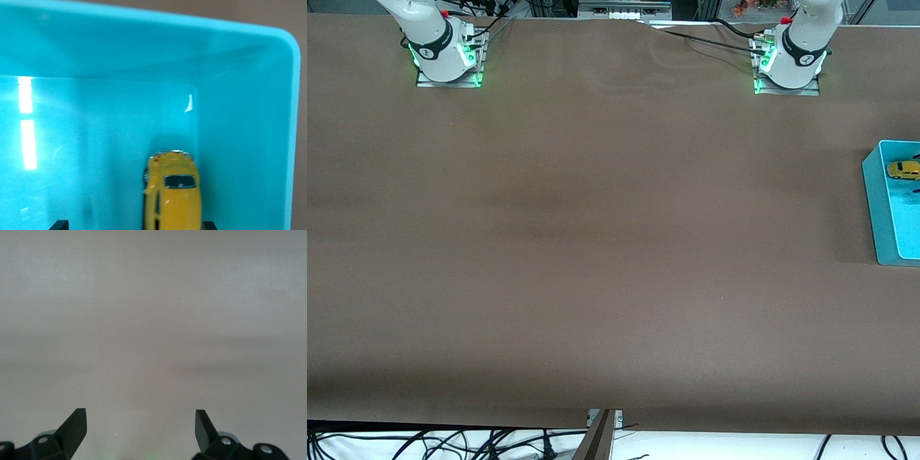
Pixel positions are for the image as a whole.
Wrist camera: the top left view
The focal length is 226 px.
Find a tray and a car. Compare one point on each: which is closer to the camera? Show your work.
Tray: at (241, 114), depth: about 14.7 cm
Car: at (173, 222), depth: about 17.3 cm
Depths: 14.7 < 17.3
Closer: tray
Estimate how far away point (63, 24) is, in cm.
9.8
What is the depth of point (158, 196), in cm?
18.0
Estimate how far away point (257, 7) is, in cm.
22.1
